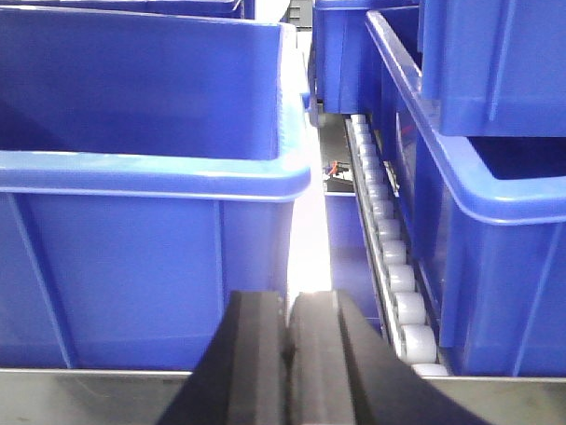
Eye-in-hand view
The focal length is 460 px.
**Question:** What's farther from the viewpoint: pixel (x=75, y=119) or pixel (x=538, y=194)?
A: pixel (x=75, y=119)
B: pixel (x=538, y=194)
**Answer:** A

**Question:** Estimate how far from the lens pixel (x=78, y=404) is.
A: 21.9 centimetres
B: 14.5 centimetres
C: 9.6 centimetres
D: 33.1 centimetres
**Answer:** D

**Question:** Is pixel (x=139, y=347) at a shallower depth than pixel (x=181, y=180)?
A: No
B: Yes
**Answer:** A

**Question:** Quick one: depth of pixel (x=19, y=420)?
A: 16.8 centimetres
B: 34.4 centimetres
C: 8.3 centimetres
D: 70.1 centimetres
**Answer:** B

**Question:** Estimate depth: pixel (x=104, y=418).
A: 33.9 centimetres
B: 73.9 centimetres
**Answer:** A

